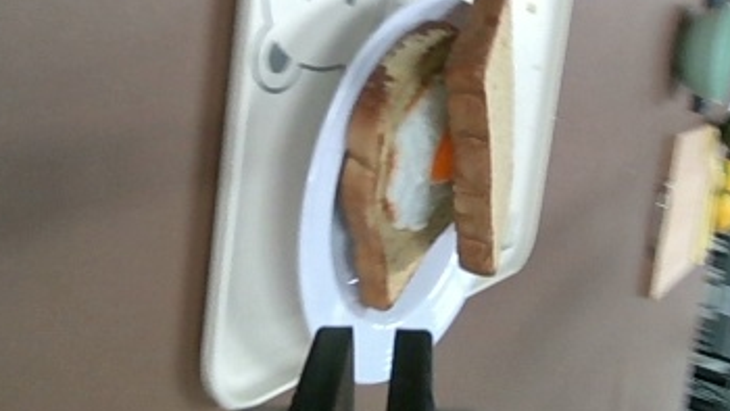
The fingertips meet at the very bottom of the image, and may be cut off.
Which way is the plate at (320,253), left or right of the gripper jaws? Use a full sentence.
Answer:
Relative to the end effector, the plate at (320,253) falls on the left.
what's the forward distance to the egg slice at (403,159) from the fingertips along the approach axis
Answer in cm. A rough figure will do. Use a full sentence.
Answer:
To be level with the egg slice at (403,159), the gripper must still advance 25 cm.
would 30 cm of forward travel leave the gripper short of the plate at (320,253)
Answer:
no
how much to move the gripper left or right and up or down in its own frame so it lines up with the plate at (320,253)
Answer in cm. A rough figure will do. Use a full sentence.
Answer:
To line the gripper up with the plate at (320,253) in its own frame, it should move 4 cm to the left and 3 cm down.
